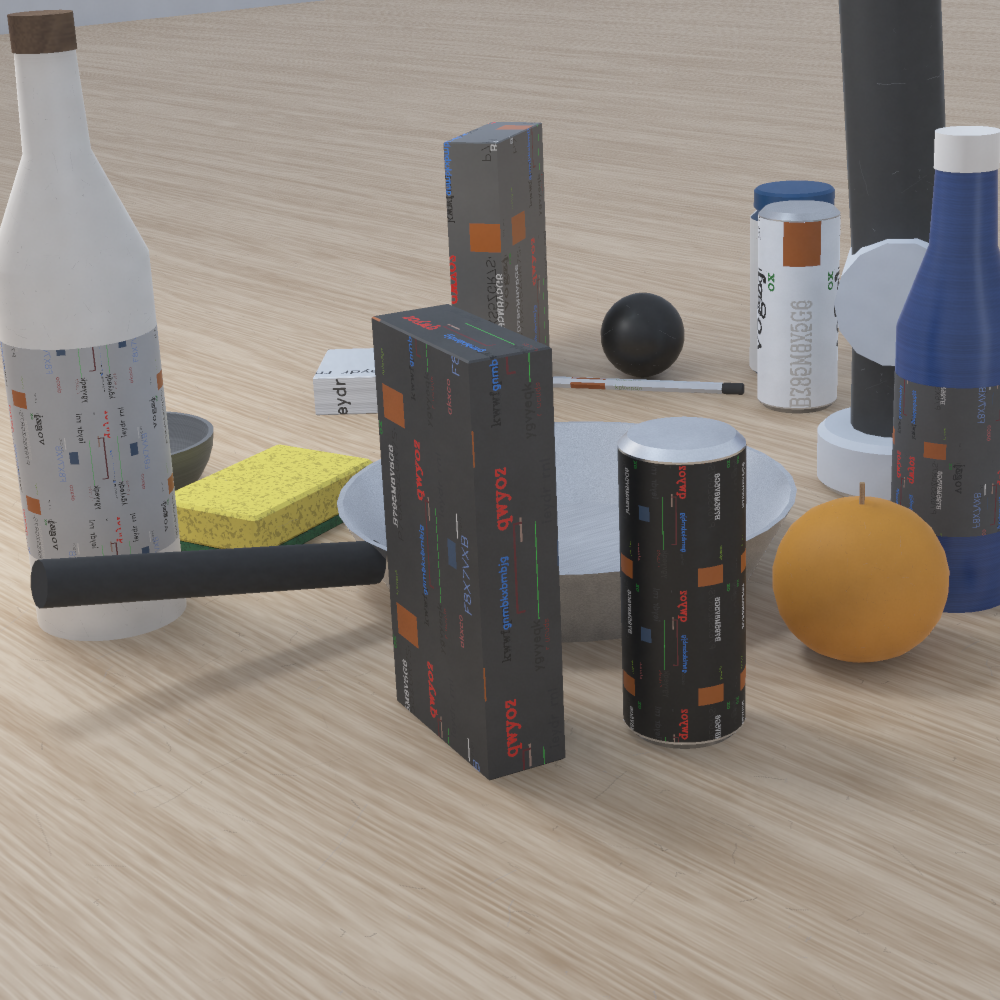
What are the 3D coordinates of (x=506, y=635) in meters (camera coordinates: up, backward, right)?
(-0.055, -0.753, 0.003)

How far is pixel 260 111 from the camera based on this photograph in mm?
2771

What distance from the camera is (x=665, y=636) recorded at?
0.770m

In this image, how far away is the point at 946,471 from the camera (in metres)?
0.890

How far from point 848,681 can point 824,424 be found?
0.281m

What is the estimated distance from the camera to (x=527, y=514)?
74.1cm

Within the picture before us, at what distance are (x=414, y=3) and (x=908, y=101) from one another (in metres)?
3.680

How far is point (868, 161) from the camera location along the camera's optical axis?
3.346 ft

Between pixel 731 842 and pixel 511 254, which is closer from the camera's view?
pixel 731 842

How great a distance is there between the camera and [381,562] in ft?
2.983

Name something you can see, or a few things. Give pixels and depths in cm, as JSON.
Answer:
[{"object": "bottle", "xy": [955, 371], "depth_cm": 87.3}, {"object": "can", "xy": [798, 305], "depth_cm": 120.5}]

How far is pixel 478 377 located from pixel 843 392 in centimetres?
61.4

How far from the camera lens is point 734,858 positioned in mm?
704

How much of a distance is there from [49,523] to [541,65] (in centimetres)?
241.1

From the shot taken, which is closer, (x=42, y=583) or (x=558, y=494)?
(x=42, y=583)

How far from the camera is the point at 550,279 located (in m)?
1.638

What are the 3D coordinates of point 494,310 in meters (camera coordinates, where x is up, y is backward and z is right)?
(0.131, -1.286, -0.004)
